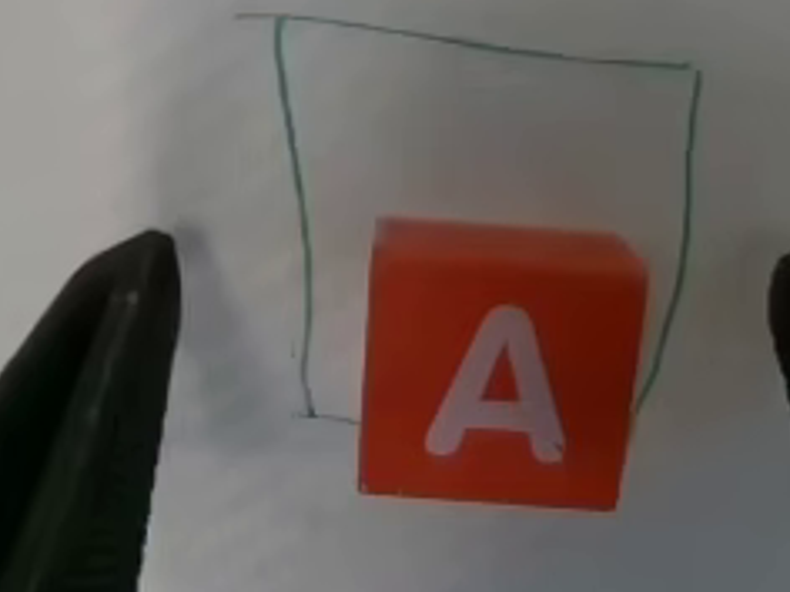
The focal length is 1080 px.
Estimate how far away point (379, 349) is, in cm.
11.7
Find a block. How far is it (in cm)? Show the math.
Location: (510, 306)
Endpoints: (367, 354), (634, 374)
Apparent span = √((634 − 367)² + (374 − 354)²) = 268 px
Actual span ≈ 2.9 cm
Depth = focal length × actual span / apparent span = 1080 × 2.9 / 268 = 11.7 cm
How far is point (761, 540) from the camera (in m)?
0.139
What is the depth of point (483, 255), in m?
0.116
